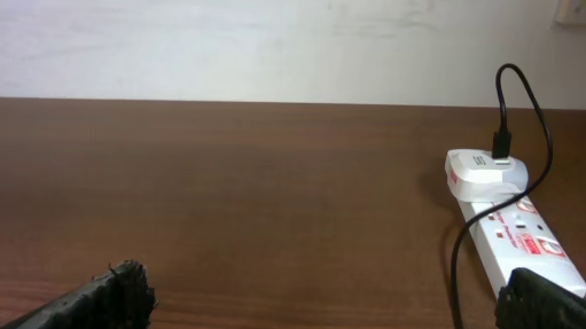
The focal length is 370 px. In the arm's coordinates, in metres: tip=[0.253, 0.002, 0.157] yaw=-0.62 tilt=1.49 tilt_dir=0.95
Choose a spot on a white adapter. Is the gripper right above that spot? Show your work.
White adapter: at (517, 243)
Going straight down, the gripper lands: below the picture
Gap right in the picture ~ 0.156 m
Gap up in the picture ~ 0.164 m
Picture right, in the arm's axes = (cos(yaw), sin(yaw)) = (cos(-0.62), sin(-0.62)) = (0.814, -0.581)
Picture up, in the arm's axes = (-sin(yaw), cos(yaw)) = (0.581, 0.814)
Move = gap right * picture right + gap up * picture up = 0.156 * (0.814, -0.581) + 0.164 * (0.581, 0.814) = (0.222, 0.043) m
Target = tip + move = (0.253, 0.002) + (0.222, 0.043) = (0.475, 0.045) m
Length of the move = sqrt(0.222**2 + 0.043**2) = 0.226 m
Lined up (within 0.02 m)? 0.226 >= 0.02, so no
